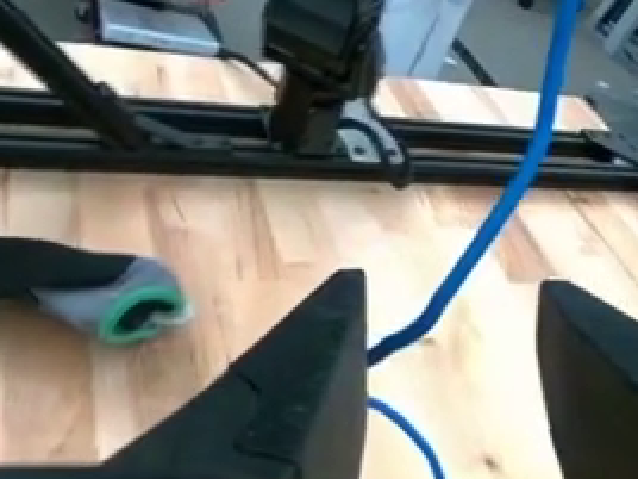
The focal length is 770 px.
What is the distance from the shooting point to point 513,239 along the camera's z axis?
0.634 metres

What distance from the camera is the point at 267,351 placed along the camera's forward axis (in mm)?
81

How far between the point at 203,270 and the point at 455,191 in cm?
25.2

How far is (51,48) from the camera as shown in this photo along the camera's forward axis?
50.2 centimetres

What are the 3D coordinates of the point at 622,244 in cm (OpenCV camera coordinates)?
(27.2, 0.4, 67.2)

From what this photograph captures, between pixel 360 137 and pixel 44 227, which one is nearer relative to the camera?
pixel 44 227

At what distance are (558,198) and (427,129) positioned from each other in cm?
13.9

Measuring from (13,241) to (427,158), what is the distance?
0.349 m

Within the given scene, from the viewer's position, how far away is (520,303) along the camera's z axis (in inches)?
22.64

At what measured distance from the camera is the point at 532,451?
0.472 metres

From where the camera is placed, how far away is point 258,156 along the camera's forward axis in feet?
1.978

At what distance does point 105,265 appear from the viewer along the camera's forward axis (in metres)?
0.447

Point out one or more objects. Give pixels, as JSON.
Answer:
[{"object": "cord", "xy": [439, 303]}]

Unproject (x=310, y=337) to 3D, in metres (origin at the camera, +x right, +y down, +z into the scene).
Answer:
(-0.001, 0.010, 0.085)

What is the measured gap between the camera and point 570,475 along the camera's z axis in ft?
0.291

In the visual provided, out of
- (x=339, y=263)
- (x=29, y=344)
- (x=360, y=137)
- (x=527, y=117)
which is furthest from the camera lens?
(x=527, y=117)

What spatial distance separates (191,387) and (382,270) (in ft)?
0.577
